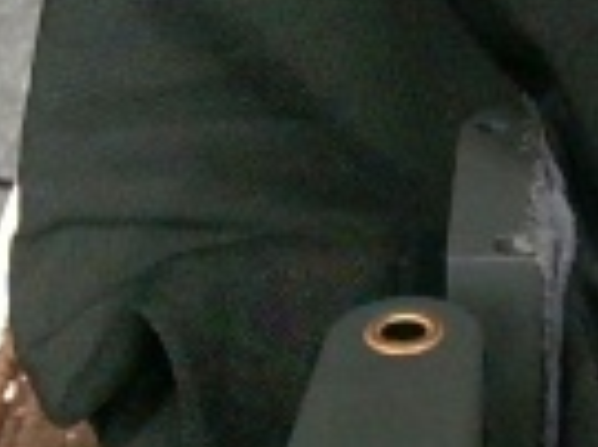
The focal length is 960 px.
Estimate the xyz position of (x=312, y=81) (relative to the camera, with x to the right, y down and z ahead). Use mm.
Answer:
(2, -19, 131)

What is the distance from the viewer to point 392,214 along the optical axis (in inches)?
4.99

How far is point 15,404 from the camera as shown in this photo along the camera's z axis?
0.315 metres

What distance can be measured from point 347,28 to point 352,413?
0.071 meters

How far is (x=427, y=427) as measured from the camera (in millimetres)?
63

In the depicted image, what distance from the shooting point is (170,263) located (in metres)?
0.150

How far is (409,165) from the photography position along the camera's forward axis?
0.401 ft

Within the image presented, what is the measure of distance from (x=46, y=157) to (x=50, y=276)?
0.060 ft

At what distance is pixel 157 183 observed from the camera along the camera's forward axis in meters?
0.151

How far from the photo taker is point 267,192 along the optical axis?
5.56 inches

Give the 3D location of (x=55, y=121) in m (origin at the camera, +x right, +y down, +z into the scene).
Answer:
(-0.036, -0.016, 0.160)

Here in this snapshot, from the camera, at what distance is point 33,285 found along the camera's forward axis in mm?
162

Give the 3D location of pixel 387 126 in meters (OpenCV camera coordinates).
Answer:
(0.011, -0.012, 0.123)

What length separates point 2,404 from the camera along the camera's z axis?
1.018 ft
